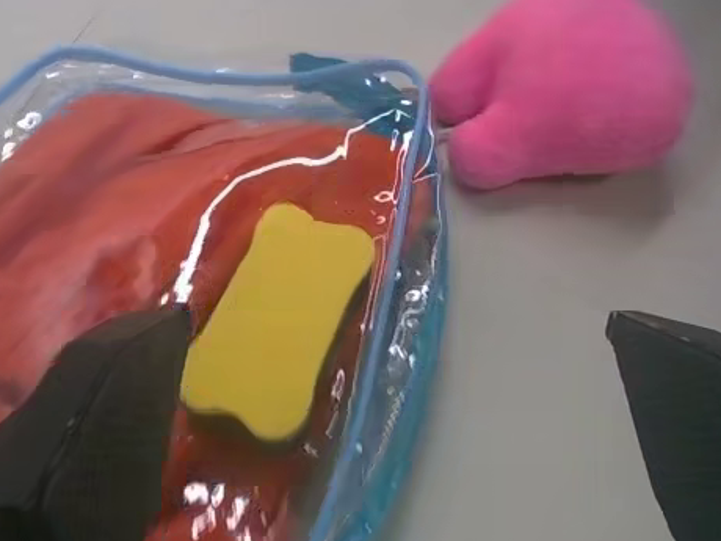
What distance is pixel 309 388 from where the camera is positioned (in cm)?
15.1

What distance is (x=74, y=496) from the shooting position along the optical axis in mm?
61

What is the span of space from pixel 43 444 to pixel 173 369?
0.101 ft

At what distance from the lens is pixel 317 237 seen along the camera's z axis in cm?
17.5

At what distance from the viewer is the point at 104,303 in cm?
16.6

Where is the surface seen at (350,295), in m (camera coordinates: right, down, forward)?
(-0.003, 0.007, 0.166)

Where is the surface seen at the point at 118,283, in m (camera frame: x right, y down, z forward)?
(-0.068, 0.004, 0.173)

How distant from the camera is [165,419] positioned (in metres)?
0.087

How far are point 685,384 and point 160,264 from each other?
0.141m

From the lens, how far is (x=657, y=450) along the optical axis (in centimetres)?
8.5

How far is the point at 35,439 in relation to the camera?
0.061m

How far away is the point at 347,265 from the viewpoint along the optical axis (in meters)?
0.170

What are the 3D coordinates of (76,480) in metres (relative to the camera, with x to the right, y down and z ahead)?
(-0.029, 0.021, 0.061)

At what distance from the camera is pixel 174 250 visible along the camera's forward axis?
0.589ft
